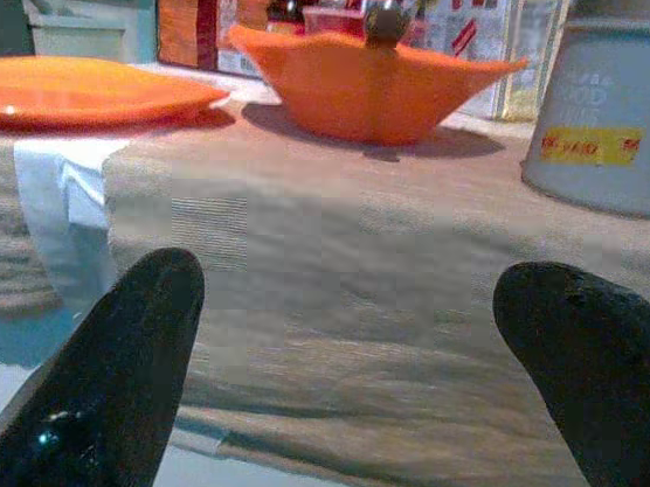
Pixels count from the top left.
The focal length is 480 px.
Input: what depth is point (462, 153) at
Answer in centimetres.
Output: 31 cm.
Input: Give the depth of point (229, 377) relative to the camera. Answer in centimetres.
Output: 25 cm.
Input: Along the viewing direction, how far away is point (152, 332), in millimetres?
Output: 69 mm.
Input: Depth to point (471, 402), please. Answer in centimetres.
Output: 24 cm.
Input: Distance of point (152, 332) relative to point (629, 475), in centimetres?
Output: 7 cm.
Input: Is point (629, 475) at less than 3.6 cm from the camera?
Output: Nope.
